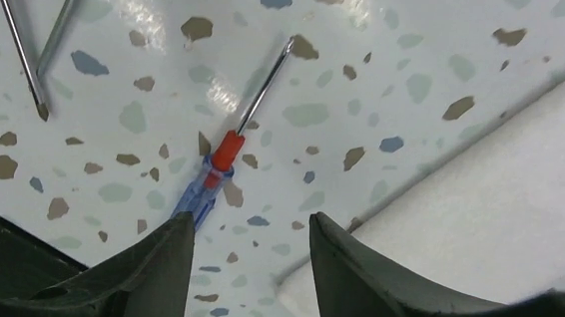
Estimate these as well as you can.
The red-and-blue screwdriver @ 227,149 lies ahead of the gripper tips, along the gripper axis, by 0.075 m.
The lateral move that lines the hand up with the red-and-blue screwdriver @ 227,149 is 0.014 m left.
